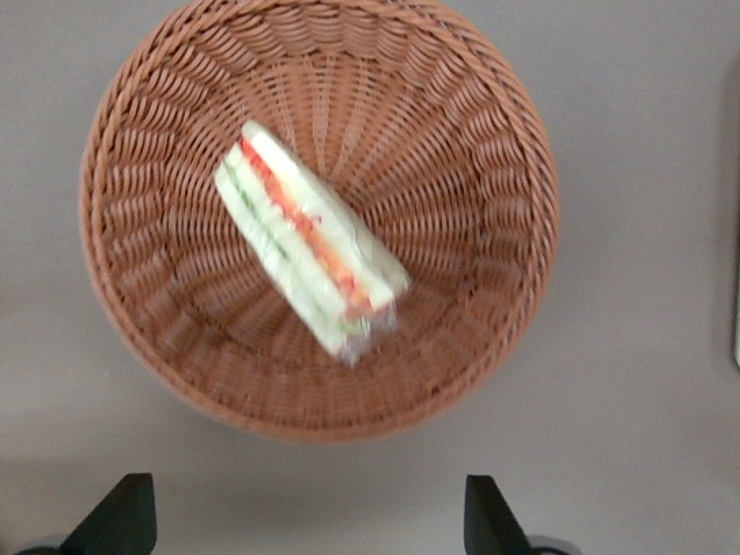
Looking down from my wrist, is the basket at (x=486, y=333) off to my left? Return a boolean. False
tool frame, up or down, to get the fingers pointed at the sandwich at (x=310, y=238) Up.
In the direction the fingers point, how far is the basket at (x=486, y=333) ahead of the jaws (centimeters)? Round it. About 20cm.
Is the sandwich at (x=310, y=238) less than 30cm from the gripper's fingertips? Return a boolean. True
